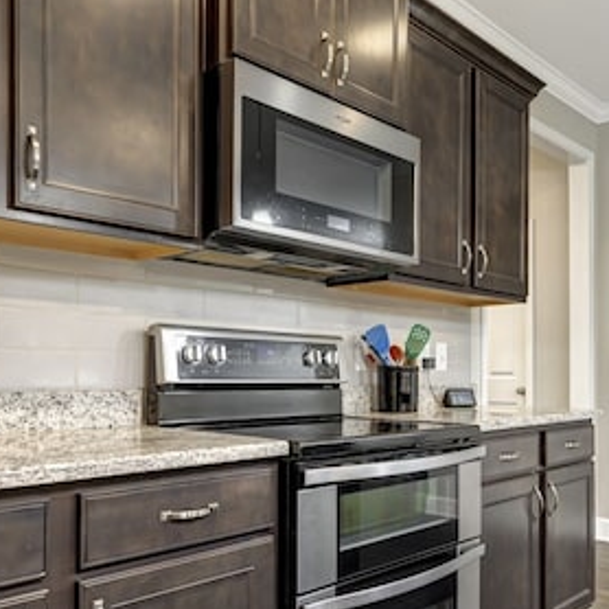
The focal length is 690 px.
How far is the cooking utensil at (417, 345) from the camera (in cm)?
271.5
